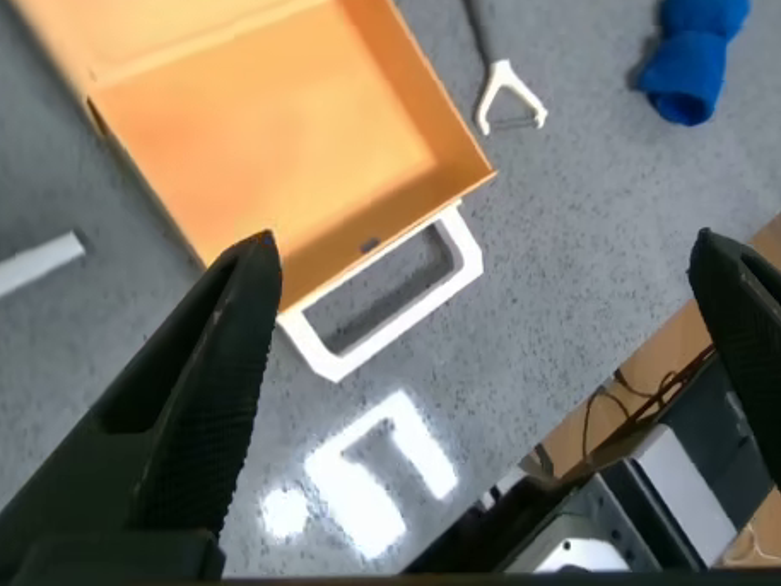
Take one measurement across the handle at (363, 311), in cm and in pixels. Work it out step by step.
True size ≈ 14.5 cm
Endpoints: (301, 352), (475, 241)
Size in the image = √((475 - 301)² + (352 - 241)²) = 206 px
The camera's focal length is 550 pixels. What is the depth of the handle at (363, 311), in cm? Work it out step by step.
Depth = focal length · true size / size in the image = 550 · 14.5 / 206 = 38.7 cm
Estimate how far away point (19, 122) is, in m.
0.33
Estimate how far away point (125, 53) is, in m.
0.28
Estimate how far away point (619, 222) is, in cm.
50.9
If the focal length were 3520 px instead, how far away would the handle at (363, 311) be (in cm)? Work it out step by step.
Depth = focal length · true size / size in the image = 3520 · 14.5 / 206 = 247.8 cm
